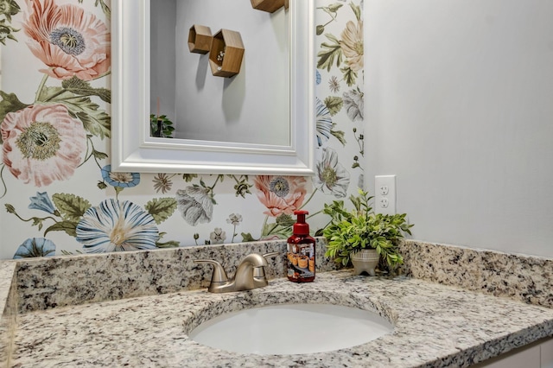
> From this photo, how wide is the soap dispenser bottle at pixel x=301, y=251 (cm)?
7
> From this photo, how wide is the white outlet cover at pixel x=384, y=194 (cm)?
6
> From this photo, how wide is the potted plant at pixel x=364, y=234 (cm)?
24
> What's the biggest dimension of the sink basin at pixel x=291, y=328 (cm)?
46
